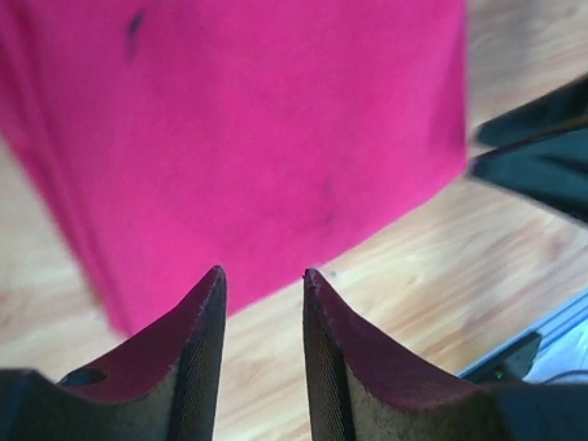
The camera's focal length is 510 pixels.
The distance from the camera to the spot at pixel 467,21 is 33 cm.
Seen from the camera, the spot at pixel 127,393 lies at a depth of 6 cm.
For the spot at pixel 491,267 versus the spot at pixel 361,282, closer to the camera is the spot at pixel 361,282.
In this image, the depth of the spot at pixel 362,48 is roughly 24 cm.
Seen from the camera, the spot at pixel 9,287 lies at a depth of 22 cm.
